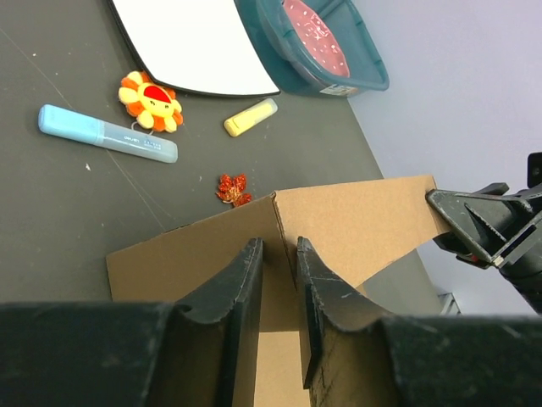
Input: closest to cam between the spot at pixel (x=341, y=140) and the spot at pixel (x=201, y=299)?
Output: the spot at pixel (x=201, y=299)
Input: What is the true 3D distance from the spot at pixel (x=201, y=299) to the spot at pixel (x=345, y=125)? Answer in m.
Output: approx. 0.641 m
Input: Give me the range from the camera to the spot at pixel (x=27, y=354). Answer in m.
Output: approx. 0.031 m
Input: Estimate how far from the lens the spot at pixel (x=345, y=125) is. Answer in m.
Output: approx. 0.675 m
